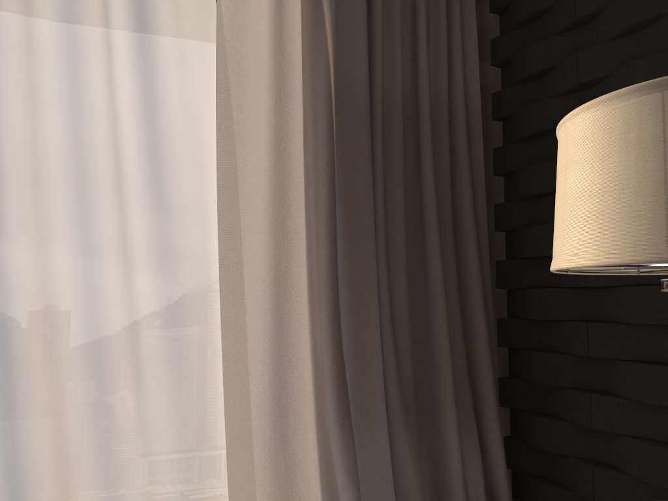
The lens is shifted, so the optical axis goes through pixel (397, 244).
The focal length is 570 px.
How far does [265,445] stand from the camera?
1.54 m

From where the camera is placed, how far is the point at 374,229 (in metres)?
1.76

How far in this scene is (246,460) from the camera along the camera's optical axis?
151cm

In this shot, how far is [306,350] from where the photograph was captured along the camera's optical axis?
1558mm

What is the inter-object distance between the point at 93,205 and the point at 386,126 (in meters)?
0.93

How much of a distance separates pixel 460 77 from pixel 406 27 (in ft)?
0.85

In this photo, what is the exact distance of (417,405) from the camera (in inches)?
73.1

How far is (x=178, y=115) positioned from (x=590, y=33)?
1.21 m

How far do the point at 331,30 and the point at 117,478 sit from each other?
1.31 metres

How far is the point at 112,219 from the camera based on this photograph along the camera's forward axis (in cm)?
135

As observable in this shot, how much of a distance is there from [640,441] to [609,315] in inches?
13.3

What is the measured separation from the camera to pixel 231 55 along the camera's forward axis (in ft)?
5.13

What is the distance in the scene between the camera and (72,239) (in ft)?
4.36

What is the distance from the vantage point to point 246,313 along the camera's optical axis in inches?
60.7

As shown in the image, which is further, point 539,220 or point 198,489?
point 539,220

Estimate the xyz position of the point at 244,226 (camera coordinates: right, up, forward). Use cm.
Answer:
(-41, 5, 155)

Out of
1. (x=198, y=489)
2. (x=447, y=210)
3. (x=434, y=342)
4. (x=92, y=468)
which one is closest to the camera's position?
(x=92, y=468)

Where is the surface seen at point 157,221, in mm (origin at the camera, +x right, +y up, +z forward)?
(-609, 59, 1458)

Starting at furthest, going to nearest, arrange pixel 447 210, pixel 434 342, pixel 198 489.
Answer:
pixel 447 210 → pixel 434 342 → pixel 198 489

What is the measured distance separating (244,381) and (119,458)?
337 mm

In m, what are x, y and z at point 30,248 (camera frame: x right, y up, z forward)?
(-0.80, -0.01, 1.25)

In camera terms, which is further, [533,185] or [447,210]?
[447,210]

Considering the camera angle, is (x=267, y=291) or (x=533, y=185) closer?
(x=267, y=291)
